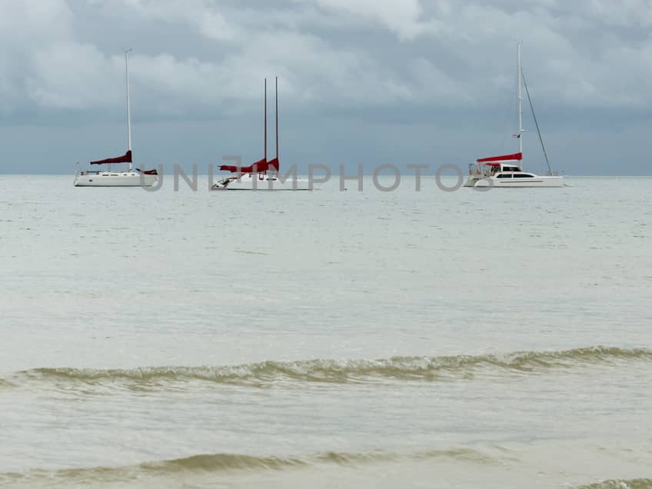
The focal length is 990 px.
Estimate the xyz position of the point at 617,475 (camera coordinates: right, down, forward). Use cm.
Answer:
(315, 249, 1091)

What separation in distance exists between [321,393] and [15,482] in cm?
618

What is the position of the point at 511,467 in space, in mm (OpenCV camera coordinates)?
(2064, 2473, 11214)

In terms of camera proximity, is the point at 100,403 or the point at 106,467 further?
the point at 100,403

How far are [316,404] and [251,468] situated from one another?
3.75 m

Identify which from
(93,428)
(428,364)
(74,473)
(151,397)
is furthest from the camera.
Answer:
(428,364)

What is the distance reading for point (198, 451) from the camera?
465 inches

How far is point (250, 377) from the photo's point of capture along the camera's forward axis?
663 inches

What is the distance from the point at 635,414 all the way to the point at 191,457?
6522 mm

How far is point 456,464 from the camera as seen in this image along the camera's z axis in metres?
11.3

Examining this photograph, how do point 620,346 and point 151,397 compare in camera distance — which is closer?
point 151,397

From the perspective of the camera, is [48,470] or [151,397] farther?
[151,397]

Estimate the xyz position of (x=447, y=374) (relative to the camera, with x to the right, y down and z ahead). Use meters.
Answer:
(2.11, 2.24, 17.32)

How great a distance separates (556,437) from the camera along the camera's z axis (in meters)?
12.7

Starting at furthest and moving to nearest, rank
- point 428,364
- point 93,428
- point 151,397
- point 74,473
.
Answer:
point 428,364 > point 151,397 > point 93,428 > point 74,473

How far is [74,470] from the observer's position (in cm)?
1089

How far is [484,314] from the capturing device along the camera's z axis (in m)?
25.3

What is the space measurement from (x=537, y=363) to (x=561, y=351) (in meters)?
1.15

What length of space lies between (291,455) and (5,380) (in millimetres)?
6562

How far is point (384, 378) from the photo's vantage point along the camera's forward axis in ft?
55.3

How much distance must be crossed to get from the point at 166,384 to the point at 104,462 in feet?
16.2

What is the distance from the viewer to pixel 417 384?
16474mm

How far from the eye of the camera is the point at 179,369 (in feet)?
56.4
